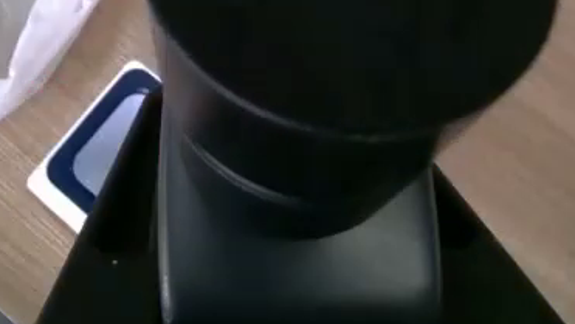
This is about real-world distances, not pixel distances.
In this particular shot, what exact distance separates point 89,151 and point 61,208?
0.038m

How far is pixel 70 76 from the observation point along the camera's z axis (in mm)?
367

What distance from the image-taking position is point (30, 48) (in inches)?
12.14

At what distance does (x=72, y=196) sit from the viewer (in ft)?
0.966

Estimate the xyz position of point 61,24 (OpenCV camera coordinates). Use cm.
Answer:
(-15.1, -9.2, 31.8)

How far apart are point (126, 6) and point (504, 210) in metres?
0.332

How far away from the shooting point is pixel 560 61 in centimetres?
44.7

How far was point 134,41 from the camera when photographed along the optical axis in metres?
0.384

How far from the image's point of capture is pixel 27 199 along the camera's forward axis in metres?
0.342

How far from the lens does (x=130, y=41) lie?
383 millimetres

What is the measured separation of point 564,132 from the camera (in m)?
0.435

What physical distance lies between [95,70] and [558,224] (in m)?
0.370

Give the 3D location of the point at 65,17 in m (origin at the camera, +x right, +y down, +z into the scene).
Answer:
(-0.149, -0.097, 0.319)

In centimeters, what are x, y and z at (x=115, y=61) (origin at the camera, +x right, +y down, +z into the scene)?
(-13.3, -7.8, 37.7)

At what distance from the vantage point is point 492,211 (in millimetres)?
407
